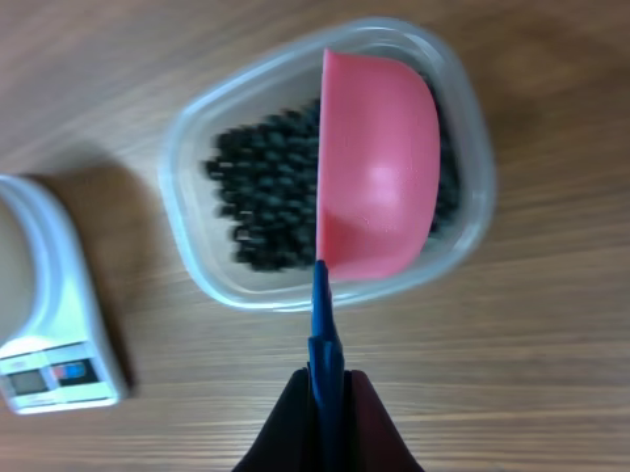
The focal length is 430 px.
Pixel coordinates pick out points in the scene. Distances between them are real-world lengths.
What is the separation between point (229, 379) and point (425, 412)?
0.494 ft

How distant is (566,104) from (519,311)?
113 millimetres

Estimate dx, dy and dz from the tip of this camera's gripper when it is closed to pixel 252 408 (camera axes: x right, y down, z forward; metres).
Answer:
(-0.051, 0.096, 0.230)

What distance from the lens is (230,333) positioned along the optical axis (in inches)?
12.73

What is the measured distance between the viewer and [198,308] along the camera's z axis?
1.092 ft

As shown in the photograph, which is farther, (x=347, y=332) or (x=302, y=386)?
(x=347, y=332)

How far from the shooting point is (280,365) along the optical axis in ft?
1.011

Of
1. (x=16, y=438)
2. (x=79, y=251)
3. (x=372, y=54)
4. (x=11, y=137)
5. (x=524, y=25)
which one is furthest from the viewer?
(x=16, y=438)

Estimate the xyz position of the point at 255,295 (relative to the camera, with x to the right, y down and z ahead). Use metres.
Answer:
(-0.031, 0.031, 0.225)

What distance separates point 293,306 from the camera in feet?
0.711

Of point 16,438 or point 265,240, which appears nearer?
point 265,240

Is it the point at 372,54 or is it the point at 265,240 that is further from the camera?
the point at 265,240

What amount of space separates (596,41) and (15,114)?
0.450m

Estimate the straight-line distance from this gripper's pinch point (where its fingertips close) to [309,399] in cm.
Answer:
2.0

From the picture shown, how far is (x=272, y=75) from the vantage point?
0.670 feet

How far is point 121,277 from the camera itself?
0.363 metres

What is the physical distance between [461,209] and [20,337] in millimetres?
411

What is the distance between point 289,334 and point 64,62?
0.944ft

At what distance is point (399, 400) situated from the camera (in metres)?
0.273

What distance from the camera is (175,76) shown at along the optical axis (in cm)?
31.0

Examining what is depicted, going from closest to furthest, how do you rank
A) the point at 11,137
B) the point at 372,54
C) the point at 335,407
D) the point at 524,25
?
1. the point at 335,407
2. the point at 372,54
3. the point at 524,25
4. the point at 11,137

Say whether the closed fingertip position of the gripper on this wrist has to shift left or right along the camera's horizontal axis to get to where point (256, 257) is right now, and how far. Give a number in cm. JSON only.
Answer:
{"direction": "left", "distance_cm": 3.7}

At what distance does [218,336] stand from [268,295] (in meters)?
0.126

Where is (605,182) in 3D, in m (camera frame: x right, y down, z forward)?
(0.147, -0.027, 0.207)

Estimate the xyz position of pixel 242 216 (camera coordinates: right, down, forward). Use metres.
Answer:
(-0.042, -0.011, 0.250)

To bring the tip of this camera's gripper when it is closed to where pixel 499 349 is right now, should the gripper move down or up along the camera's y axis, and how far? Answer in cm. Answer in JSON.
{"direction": "down", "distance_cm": 3.1}

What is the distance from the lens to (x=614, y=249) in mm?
210
